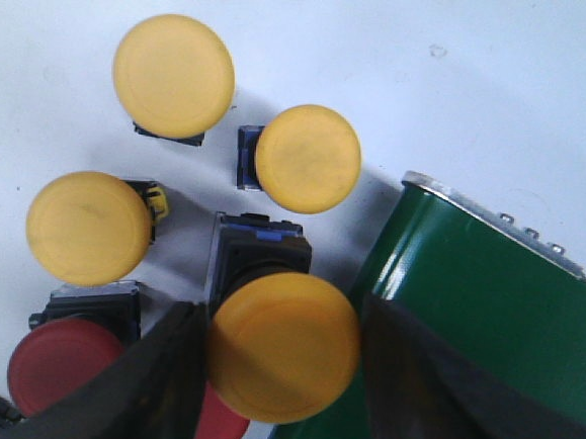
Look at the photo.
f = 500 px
Is the breadth of the yellow mushroom-capped button near x=89, y=222 smaller than 20 millimetres? Answer: No.
